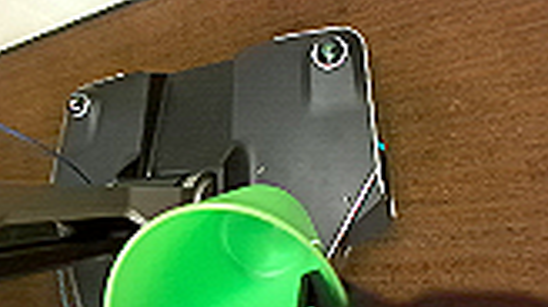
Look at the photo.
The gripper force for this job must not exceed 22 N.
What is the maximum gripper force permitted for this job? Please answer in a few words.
22 N
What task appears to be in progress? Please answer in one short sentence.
A green cup-like container appears to be being handled above a black device.
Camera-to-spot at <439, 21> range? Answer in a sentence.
I'd say 60.7 cm.
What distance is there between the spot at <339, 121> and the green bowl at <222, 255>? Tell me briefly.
About 32.0 cm.
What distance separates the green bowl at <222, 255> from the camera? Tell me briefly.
Roughly 18.1 cm.
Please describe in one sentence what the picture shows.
The picture shows a bright green, cup-like container in front of a flat black device on a brown wood-grain surface.
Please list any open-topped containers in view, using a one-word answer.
Cup
